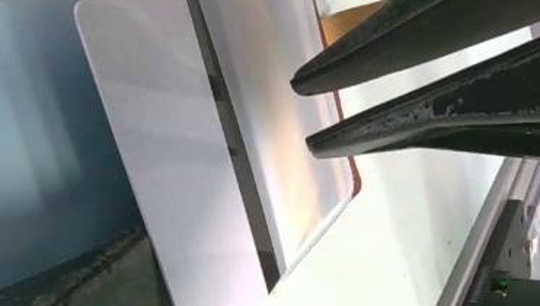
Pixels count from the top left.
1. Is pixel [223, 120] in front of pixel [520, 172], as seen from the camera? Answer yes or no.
yes
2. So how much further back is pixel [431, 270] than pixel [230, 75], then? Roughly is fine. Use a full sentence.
Pixel [431, 270] is farther from the camera than pixel [230, 75] by 15 centimeters.
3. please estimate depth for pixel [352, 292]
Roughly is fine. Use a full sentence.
Pixel [352, 292] lies at roughly 24 centimeters from the camera.
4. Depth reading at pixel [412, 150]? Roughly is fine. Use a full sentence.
Relative to the camera, pixel [412, 150] sits at a depth of 29 centimeters.
